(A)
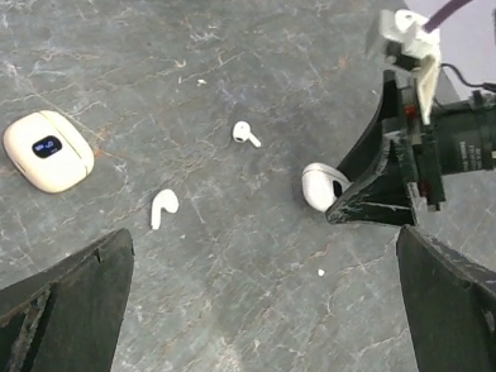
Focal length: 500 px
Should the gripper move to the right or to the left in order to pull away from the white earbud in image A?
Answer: Right.
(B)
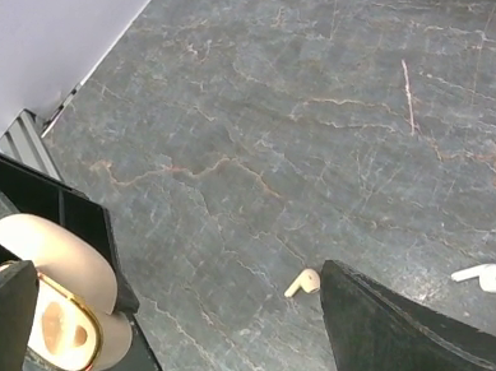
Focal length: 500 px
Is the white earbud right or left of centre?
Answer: Right.
